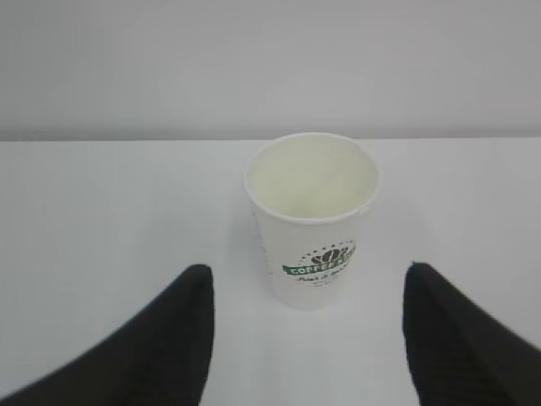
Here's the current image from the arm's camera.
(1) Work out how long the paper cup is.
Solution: End to end, the paper cup spans about 11.0cm.
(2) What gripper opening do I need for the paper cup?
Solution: Side to side, the width of the paper cup is about 7.3cm.
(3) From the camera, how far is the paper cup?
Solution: In camera coordinates, the paper cup has a depth of 34.4cm.
